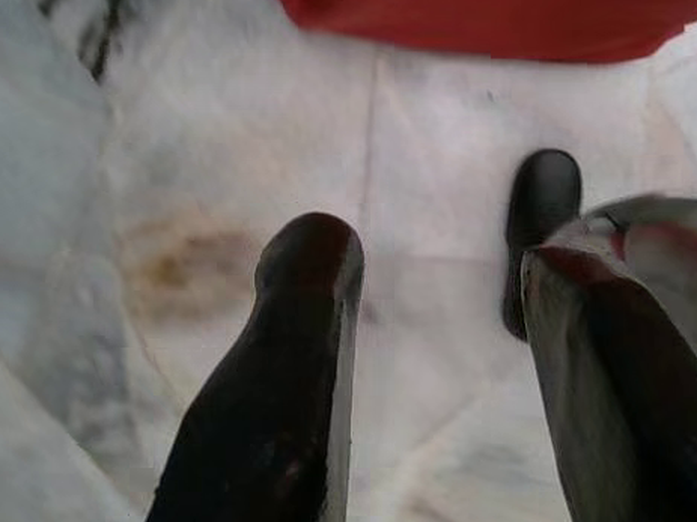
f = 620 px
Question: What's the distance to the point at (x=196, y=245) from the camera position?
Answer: Approximately 64.9 centimetres.

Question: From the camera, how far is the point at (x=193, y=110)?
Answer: Roughly 61.7 centimetres.

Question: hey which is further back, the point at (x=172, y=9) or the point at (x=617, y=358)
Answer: The point at (x=172, y=9) is farther.

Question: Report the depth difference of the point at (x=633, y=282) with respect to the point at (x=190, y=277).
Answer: I'd say -58.0 centimetres.

